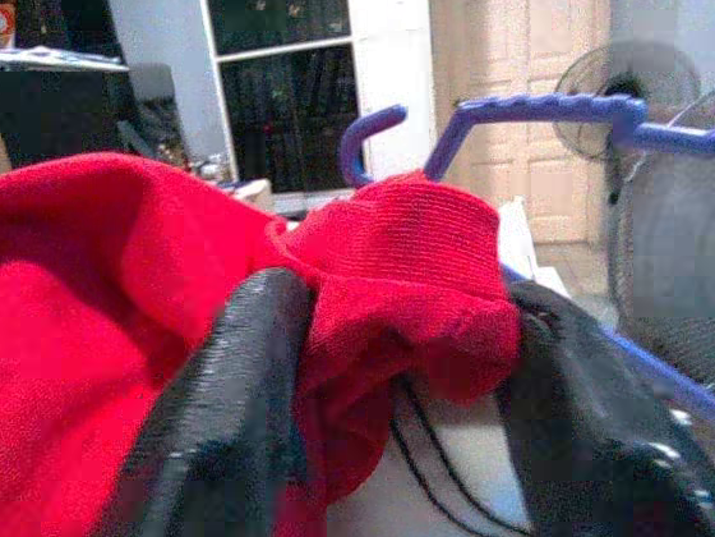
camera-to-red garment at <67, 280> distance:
11.3 cm
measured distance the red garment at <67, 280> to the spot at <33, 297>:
0.7 cm
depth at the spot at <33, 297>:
10.8 cm
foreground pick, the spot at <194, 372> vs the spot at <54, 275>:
the spot at <194, 372>
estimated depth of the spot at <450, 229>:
8.6 cm
